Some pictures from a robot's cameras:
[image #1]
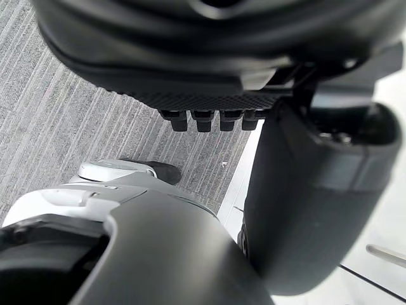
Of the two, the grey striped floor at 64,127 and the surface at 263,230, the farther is the grey striped floor at 64,127.
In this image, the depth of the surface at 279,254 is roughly 60 millimetres.
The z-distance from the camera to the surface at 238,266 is 68 millimetres.
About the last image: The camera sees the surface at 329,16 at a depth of 38 millimetres.
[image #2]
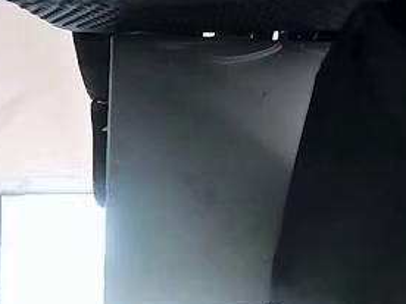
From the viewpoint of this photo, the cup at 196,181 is 83 millimetres away.
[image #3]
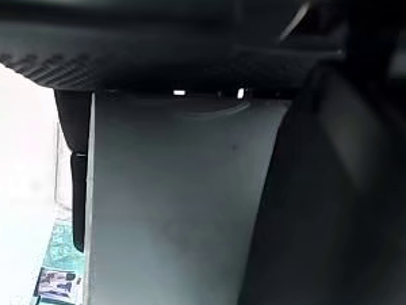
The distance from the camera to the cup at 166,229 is 85 millimetres.
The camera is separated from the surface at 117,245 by 85 millimetres.
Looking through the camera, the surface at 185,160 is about 85 millimetres away.
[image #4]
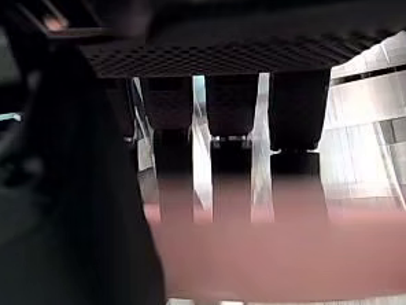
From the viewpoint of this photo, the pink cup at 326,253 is 101 millimetres away.
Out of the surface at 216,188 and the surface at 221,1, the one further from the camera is the surface at 216,188.
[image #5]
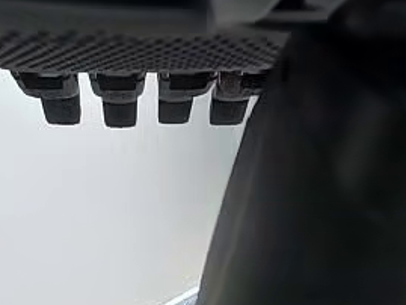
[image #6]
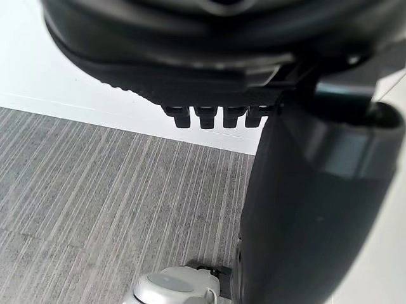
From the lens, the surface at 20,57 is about 529 millimetres away.
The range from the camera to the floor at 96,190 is 629 millimetres.
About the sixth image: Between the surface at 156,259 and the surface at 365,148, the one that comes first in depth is the surface at 365,148.
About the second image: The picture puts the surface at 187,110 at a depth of 82 millimetres.
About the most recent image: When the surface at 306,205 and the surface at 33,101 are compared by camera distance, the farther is the surface at 33,101.
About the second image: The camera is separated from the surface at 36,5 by 68 millimetres.
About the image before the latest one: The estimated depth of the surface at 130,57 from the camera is 71 millimetres.
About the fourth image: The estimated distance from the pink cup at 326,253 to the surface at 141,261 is 53 millimetres.
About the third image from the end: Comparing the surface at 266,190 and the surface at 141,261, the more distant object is the surface at 266,190.
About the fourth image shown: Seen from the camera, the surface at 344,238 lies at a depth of 101 millimetres.
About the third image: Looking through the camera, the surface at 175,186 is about 85 millimetres away.
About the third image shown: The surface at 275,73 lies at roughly 73 millimetres from the camera.
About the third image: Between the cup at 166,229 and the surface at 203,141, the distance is 20 millimetres.
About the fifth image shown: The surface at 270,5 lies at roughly 52 millimetres from the camera.
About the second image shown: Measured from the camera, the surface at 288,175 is 79 millimetres away.
